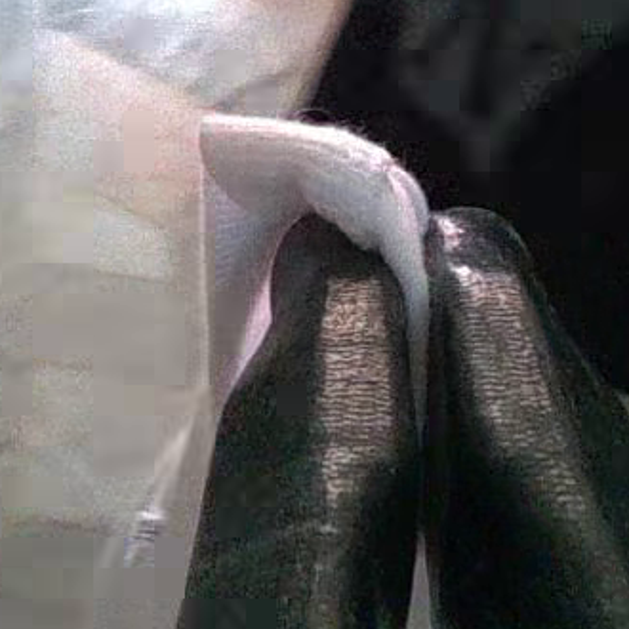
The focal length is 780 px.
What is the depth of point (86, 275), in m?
0.842
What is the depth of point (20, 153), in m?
0.906
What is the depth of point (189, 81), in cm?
102.5
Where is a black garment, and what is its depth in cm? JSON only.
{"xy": [334, 403], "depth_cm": 6.1}
